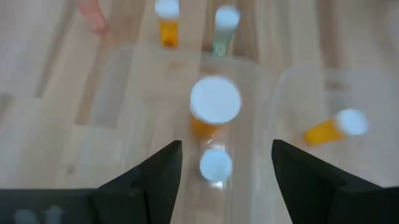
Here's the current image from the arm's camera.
I need to move sideways to line up with the bin @ (261, 81), and the move is 2.8 inches to the right.
The round white cap @ (214, 106) sits 2.6 inches from the gripper's fingertips.
The approach depth from the fingertips to the smaller white-capped bottle @ (215, 165) is about 1.5 inches.
